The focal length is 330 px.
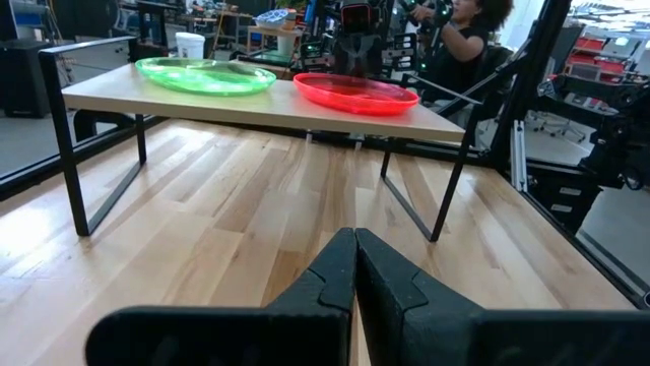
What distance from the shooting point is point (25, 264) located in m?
0.30

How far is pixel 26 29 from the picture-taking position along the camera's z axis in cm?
349.4

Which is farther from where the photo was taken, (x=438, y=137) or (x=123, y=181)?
(x=123, y=181)

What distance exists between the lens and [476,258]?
1.327 feet

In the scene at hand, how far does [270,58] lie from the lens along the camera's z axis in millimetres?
1926

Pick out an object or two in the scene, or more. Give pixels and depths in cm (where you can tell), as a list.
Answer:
- shelf (255,109): 32.1 cm
- pink plate (355,93)
- green plate (205,75)

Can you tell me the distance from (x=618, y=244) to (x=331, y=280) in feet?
9.47

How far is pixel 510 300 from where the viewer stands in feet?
1.13

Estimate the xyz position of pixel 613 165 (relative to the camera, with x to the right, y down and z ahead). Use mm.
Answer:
(620, -44, 703)

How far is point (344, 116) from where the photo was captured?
34.6 centimetres

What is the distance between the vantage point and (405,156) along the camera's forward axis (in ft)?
2.37

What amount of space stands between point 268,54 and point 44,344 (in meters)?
2.02

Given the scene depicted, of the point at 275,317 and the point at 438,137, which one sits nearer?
the point at 275,317

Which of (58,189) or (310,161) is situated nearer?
(58,189)

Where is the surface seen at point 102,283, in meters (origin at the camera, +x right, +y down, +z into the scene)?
(-0.200, 0.087, 0.289)

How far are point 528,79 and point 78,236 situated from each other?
76.8cm

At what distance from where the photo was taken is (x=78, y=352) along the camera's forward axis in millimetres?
232

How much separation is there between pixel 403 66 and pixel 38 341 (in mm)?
530
